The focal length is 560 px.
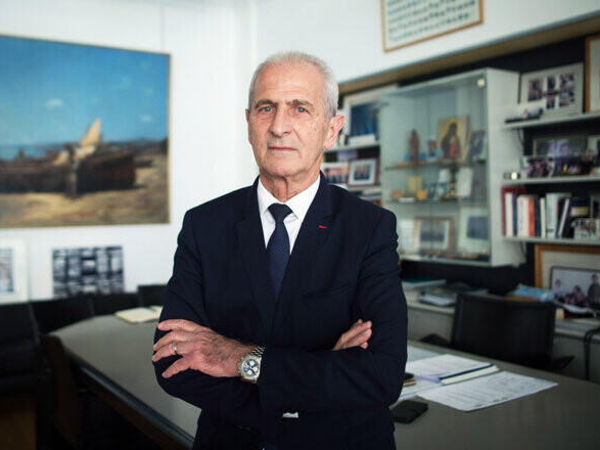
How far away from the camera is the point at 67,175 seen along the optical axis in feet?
17.5

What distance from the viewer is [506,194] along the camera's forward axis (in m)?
3.72

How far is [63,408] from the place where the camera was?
9.55 feet

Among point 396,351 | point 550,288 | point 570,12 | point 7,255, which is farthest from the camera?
point 7,255

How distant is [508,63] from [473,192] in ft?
3.11

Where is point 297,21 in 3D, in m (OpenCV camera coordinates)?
(-0.02, -1.85, 5.09)

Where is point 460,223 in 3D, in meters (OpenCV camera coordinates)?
(1.16, -0.01, 4.01)

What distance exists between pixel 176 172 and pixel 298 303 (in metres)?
4.88

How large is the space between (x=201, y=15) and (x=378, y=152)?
2627 mm

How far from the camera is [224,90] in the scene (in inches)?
237

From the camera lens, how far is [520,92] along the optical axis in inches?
150

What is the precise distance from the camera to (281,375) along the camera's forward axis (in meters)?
1.18

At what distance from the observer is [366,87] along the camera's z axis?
480 cm

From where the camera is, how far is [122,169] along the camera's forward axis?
5.62 m

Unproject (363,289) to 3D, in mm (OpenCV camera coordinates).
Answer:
(151, 154, 1321)

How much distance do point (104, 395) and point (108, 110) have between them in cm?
374

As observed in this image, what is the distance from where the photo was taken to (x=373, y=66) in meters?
4.34

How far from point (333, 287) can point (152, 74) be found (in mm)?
5010

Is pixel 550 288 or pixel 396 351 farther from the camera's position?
pixel 550 288

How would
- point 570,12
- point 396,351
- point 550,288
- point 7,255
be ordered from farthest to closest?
point 7,255 > point 550,288 > point 570,12 > point 396,351

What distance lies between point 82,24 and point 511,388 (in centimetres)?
515

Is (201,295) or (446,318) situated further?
(446,318)

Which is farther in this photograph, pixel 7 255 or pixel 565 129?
pixel 7 255
